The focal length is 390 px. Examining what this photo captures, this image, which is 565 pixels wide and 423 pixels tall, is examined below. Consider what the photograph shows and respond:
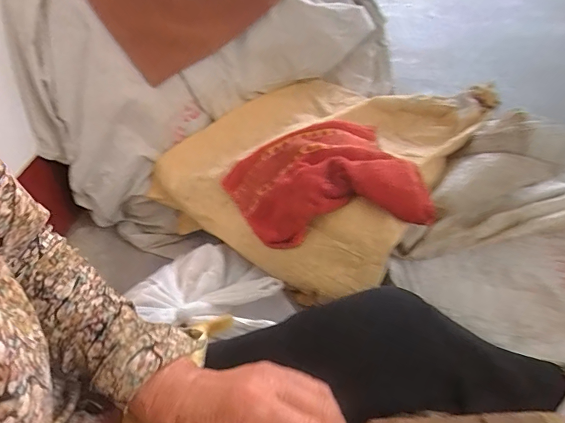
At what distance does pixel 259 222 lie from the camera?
2.077ft

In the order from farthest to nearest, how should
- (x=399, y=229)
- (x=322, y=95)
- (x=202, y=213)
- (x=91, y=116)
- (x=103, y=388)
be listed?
(x=322, y=95)
(x=91, y=116)
(x=202, y=213)
(x=399, y=229)
(x=103, y=388)

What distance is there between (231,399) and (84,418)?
0.444 ft

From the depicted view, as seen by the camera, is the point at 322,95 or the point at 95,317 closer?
the point at 95,317

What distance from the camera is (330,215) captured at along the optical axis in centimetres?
55.3

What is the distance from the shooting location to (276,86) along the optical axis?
952mm

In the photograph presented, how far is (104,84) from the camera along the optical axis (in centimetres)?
78.3

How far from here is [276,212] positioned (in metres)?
0.60

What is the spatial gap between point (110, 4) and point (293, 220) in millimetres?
600

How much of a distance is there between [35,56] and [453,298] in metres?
0.86

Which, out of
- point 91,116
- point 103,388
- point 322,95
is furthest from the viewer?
point 322,95

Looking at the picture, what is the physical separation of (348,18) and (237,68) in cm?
34.1

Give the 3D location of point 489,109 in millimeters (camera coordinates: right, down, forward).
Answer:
(333, -164, 637)

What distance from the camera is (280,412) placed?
0.24 metres

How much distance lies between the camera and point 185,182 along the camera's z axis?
0.77 meters

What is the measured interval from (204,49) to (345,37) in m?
0.38

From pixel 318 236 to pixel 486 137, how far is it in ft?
0.93

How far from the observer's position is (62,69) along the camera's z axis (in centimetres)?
77.1

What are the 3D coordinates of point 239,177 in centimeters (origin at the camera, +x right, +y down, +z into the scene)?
(-7.4, -5.8, 68.2)

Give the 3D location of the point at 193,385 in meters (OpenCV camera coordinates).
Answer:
(-0.060, 0.117, 0.266)

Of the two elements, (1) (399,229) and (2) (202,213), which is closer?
(1) (399,229)

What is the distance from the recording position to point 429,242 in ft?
1.74

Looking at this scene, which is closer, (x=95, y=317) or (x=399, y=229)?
(x=95, y=317)
